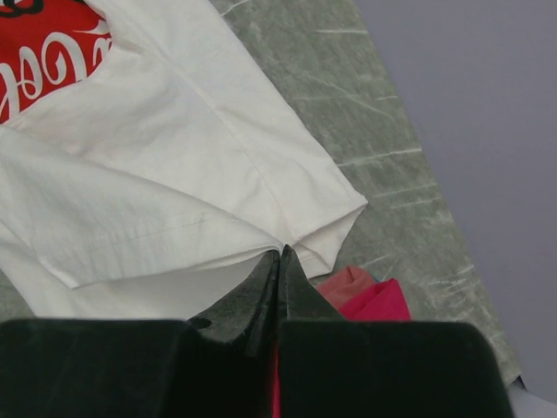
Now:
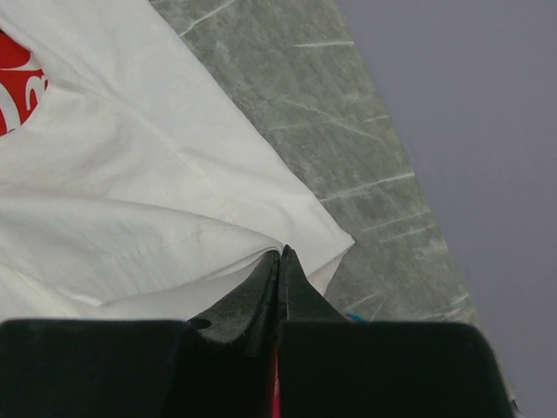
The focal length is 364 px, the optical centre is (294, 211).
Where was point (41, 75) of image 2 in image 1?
[107, 37]
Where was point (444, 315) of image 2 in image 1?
[450, 283]
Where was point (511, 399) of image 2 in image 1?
[518, 375]
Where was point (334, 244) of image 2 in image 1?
[349, 201]
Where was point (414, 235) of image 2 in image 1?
[422, 205]
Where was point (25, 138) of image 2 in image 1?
[90, 87]
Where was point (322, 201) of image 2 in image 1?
[338, 165]
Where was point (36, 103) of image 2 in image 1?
[101, 60]
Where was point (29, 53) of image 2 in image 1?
[98, 19]
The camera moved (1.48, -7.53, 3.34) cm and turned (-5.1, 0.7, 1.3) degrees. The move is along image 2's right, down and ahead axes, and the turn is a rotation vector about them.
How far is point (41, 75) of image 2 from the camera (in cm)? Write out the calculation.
Match in image 1: (107, 37)
Lens distortion: small
Without the rotation = (107, 37) rotated by (5.1, -0.7, -1.3) degrees = (88, -1)
Disparity in y = -1 - 75 = -76 px
Pixels from centre = -1 - 211 = -212 px
Depth = (focal length · move down - pixels from centre · move ahead) / disparity = (364 · (-7.53) - (-212) · 3.34) / (-76) = (-2740.92 - (-708.08)) / (-76) = -2032.84 / (-76) = 26.7 cm
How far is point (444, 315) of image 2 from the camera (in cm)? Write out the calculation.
Match in image 1: (450, 283)
Lens distortion: small
Without the rotation = (450, 283) rotated by (5.1, -0.7, -1.3) degrees = (444, 246)
Disparity in y = 246 - 315 = -69 px
Pixels from centre = 246 - 211 = 35 px
Depth = (focal length · move down - pixels from centre · move ahead) / disparity = (364 · (-7.53) - 35 · 3.34) / (-69) = (-2740.92 - 116.9) / (-69) = -2857.82 / (-69) = 41.4 cm
